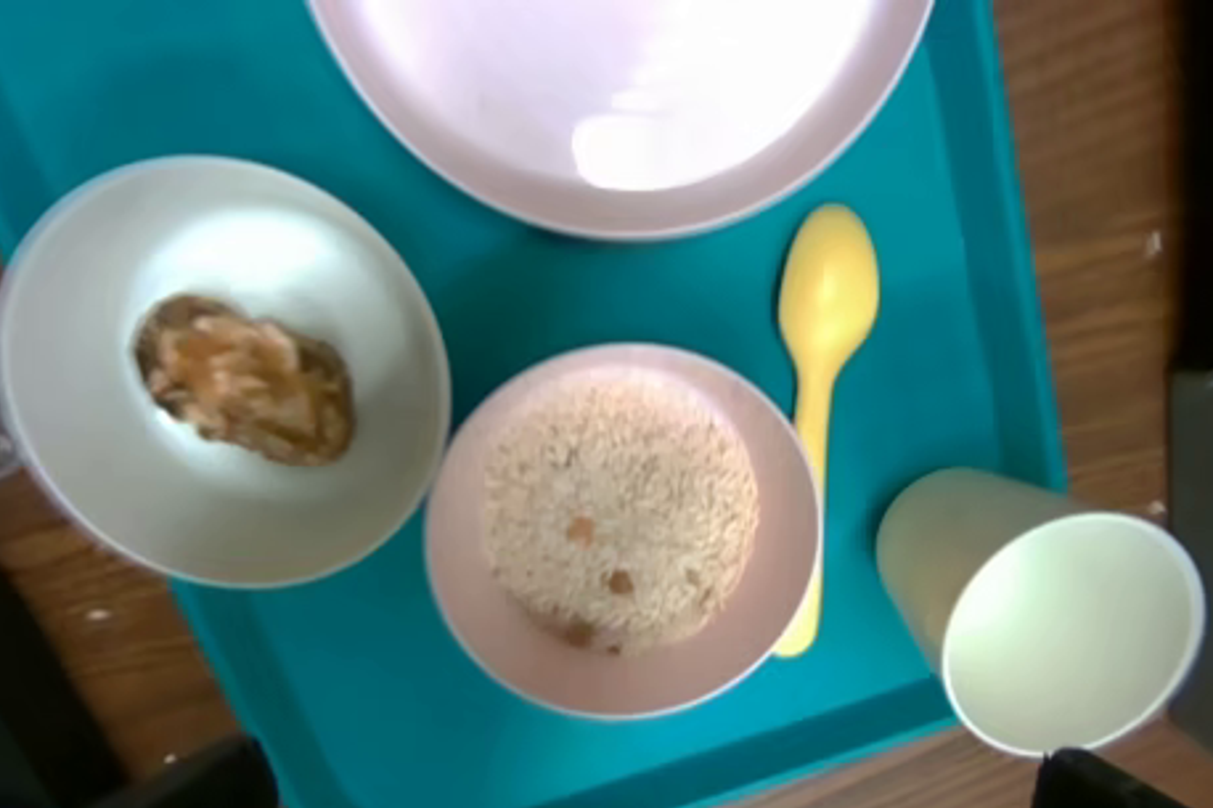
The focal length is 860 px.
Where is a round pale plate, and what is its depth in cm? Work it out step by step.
Position in the image: (210, 226)
Edge pixels: (76, 517), (366, 227)
Size in pixels = √((366 − 76)² + (517 − 227)²) = 410 px
True size ≈ 11.6 cm
Depth = focal length × true size ÷ size in pixels = 860 × 11.6 ÷ 410 = 24.3 cm
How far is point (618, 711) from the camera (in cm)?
28.6
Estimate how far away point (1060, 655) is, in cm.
25.3
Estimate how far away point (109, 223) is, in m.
0.23
